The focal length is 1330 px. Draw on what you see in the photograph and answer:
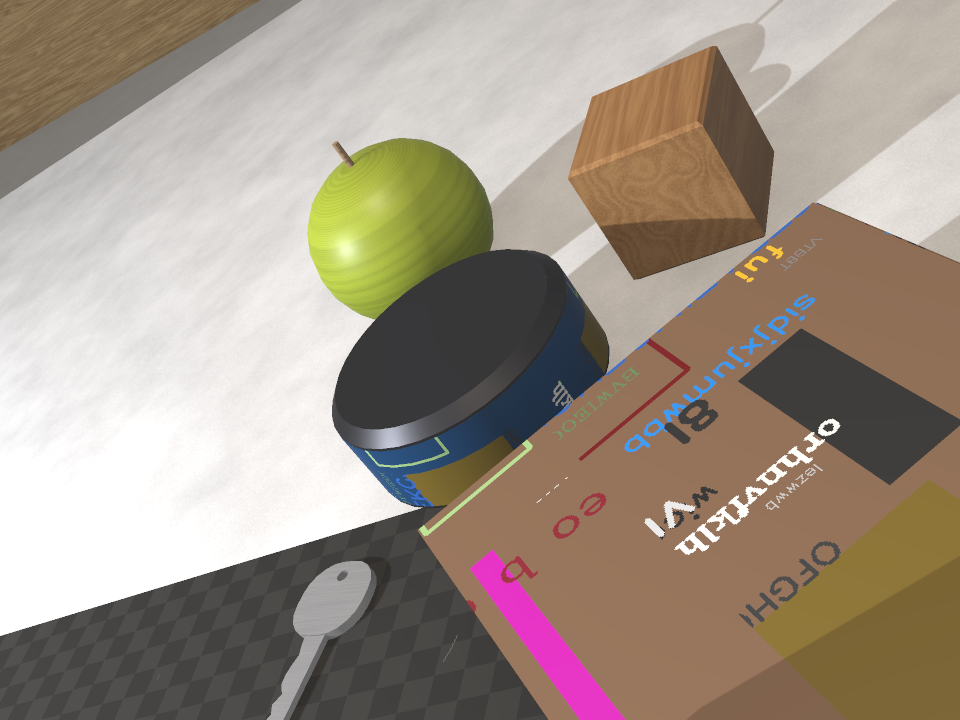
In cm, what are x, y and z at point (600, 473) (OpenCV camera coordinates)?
(2.9, 2.8, 32.2)

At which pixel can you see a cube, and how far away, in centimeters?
(674,165), 40.2 centimeters

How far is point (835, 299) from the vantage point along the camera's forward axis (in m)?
0.32

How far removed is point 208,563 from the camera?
1.501 ft

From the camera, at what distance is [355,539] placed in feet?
1.36

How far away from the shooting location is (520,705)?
0.32 m

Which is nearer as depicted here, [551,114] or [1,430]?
[551,114]

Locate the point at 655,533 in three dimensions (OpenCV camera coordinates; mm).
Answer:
(39, 39, 296)

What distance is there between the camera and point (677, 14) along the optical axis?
1.882 feet

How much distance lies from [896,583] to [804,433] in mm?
51

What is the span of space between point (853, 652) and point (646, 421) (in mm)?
96

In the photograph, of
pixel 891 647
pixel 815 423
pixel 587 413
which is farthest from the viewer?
pixel 587 413

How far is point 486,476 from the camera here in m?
0.35

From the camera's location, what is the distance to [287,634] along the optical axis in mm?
399

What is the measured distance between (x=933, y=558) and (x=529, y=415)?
0.486 feet

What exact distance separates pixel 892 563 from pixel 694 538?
4.7 cm

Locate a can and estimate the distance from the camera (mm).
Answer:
(466,372), 381 mm

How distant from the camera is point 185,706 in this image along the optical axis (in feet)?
1.32

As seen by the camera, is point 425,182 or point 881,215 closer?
point 881,215
